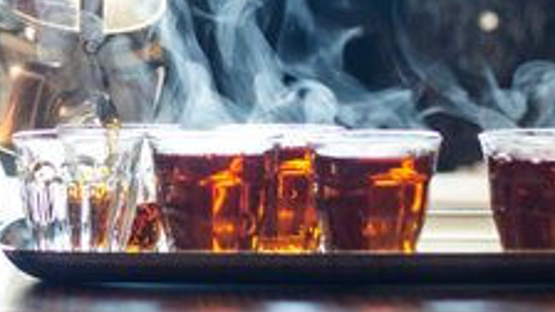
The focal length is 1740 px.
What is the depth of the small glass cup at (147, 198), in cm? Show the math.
Edge pixels: (149, 126), (149, 251)
Real size ~ 9.7 cm
Apparent size = 251 - 126 = 125 px
Depth = focal length * real size / apparent size = 1740 * 9.7 / 125 = 135.0 cm
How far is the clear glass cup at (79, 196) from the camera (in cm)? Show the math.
Edge pixels: (19, 187), (139, 187)
Real size ~ 8.7 cm
Apparent size = 139 - 19 = 120 px
Depth = focal length * real size / apparent size = 1740 * 8.7 / 120 = 126.1 cm
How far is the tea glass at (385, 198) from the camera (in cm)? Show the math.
Edge pixels: (314, 163), (437, 163)
Real size ~ 8.7 cm
Apparent size = 437 - 314 = 123 px
Depth = focal length * real size / apparent size = 1740 * 8.7 / 123 = 123.1 cm
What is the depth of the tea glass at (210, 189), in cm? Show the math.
Edge pixels: (210, 127), (210, 251)
Real size ~ 8.8 cm
Apparent size = 251 - 127 = 124 px
Depth = focal length * real size / apparent size = 1740 * 8.8 / 124 = 123.5 cm
